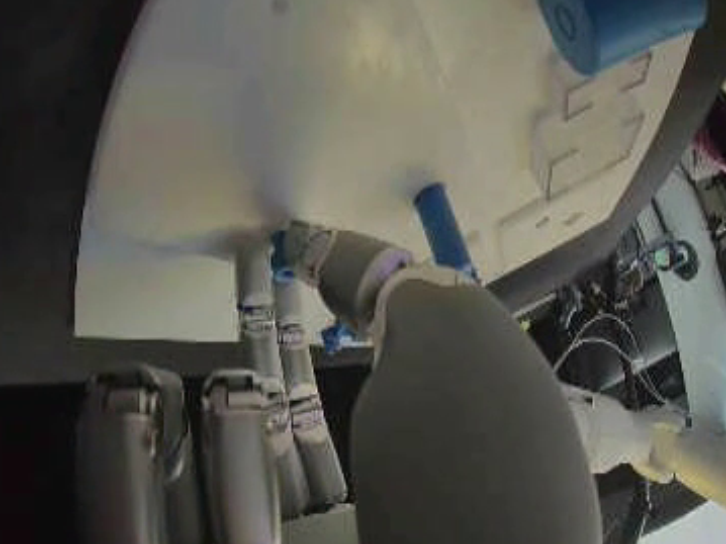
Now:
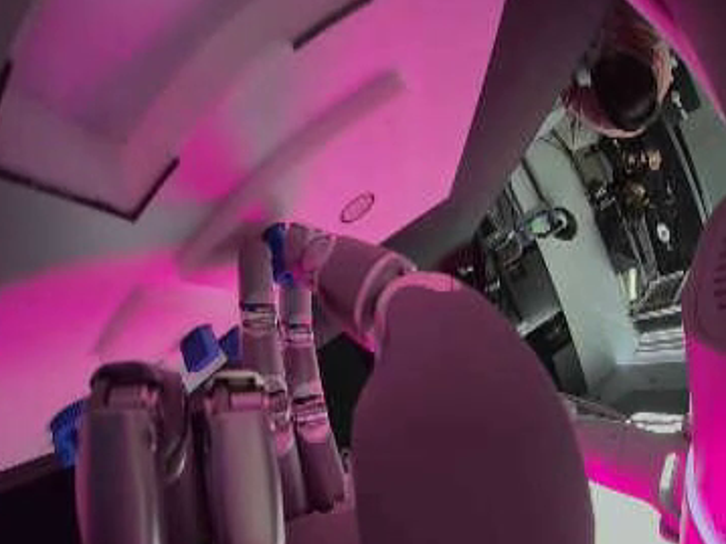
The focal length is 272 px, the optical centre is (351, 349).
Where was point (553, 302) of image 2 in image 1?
[669, 340]
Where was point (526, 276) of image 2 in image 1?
[646, 309]
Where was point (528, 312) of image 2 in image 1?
[647, 347]
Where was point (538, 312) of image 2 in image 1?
[656, 348]
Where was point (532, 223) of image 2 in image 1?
[655, 254]
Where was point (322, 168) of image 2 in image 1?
[573, 197]
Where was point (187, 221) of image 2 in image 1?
[524, 205]
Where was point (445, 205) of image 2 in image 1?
[602, 226]
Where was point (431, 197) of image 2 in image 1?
[598, 219]
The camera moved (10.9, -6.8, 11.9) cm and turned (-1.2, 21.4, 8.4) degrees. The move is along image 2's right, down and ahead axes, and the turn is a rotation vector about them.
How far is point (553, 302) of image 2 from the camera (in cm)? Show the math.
In image 1: (669, 340)
Lens distortion: too large to triangulate
Depth by eye ~ 128.0 cm
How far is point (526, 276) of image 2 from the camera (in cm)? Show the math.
In image 1: (646, 309)
Lens distortion: too large to triangulate
Depth by eye ~ 128.7 cm
